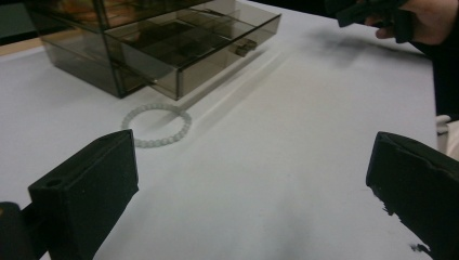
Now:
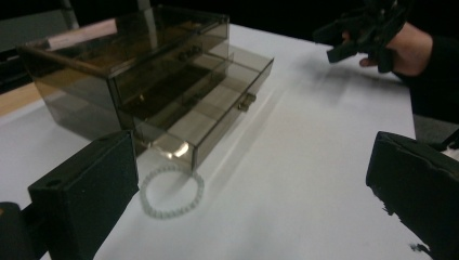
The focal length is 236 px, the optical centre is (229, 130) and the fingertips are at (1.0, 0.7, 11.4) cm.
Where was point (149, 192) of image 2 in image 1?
[132, 125]
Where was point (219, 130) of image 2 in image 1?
[211, 66]
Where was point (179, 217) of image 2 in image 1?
[159, 147]
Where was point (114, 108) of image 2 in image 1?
[100, 32]
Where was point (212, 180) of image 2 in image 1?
[201, 120]
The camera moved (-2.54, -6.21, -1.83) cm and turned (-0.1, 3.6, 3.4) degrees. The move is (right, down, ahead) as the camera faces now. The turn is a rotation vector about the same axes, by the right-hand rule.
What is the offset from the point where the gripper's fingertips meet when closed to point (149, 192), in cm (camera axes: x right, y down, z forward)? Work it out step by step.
Same point in image 1: (132, 125)
Lens distortion: small
Without the rotation = (132, 125) rotated by (0.1, -3.6, -3.4) degrees = (114, 131)
Parallax in y = 131 - 192 = -61 px
Pixels from centre = 131 - 130 = 1 px
Depth = (focal length * move down - pixels from centre * move ahead) / parallax = (236 * (-6.21) - 1 * (-1.83)) / (-61) = (-1465.56 - (-1.83)) / (-61) = -1463.73 / (-61) = 24.0 cm
Right of the camera = (x - centre x) * depth / focal length = (149 - 229) * 24.0 / 236 = -8.1 cm
Down from the camera = (y - centre y) * depth / focal length = (192 - 130) * 24.0 / 236 = 6.3 cm
From the fingertips = (right, down, depth) - fingertips = (-8.1, 6.3, 24.0) - (1.0, 0.7, 11.4) = (-9.1, 5.6, 12.6) cm
If I closed now, would that point be between the fingertips? no
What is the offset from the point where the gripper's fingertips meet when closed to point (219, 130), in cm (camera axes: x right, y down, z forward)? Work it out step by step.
Same point in image 1: (211, 66)
Lens distortion: small
Without the rotation = (211, 66) rotated by (0.1, -3.6, -3.4) degrees = (192, 67)
Parallax in y = 67 - 130 = -63 px
Pixels from centre = 67 - 130 = -63 px
Depth = (focal length * move down - pixels from centre * move ahead) / parallax = (236 * (-6.21) - (-63) * (-1.83)) / (-63) = (-1465.56 - 115.29) / (-63) = -1580.85 / (-63) = 25.1 cm
Right of the camera = (x - centre x) * depth / focal length = (219 - 229) * 25.1 / 236 = -1.1 cm
Down from the camera = (y - centre y) * depth / focal length = (130 - 130) * 25.1 / 236 = 0.0 cm
From the fingertips = (right, down, depth) - fingertips = (-1.1, 0.0, 25.1) - (1.0, 0.7, 11.4) = (-2.1, -0.7, 13.7) cm
If I closed now, would that point be between the fingertips? no
